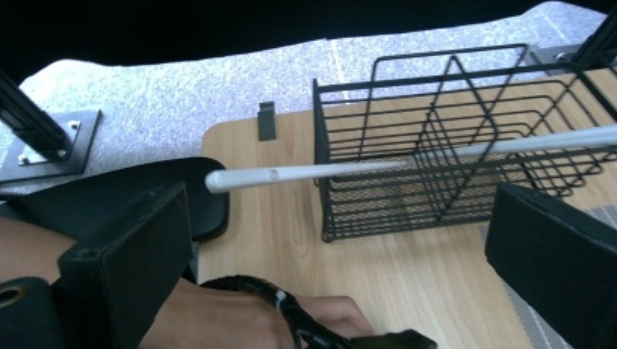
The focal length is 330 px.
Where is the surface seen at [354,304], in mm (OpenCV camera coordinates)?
(34, 96, 240)

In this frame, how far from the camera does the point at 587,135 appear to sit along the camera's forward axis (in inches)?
8.44

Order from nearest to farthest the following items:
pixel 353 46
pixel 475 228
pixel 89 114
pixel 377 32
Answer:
pixel 475 228, pixel 377 32, pixel 89 114, pixel 353 46

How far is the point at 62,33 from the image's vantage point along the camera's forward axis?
102.7 cm

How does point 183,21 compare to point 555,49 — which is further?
point 555,49

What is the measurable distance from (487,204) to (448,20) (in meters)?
1.099

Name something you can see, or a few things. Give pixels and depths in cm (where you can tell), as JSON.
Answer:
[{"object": "white rod", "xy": [410, 157], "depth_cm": 32.1}, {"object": "wire basket", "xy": [455, 138]}]

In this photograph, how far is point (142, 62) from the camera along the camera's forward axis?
1153 millimetres

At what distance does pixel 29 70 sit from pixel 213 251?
3.939 ft

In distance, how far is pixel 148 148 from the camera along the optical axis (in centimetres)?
119.3

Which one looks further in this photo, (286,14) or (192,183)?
(286,14)

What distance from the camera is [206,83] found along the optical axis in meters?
1.369

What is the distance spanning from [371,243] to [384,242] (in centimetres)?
1.3

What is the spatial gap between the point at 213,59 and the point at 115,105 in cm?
44.7

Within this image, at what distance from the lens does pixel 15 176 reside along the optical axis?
112.9 centimetres

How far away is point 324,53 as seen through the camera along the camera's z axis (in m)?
1.437

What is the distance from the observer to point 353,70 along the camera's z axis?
137.4cm

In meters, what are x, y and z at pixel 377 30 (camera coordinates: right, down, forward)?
(0.247, -0.516, 1.179)
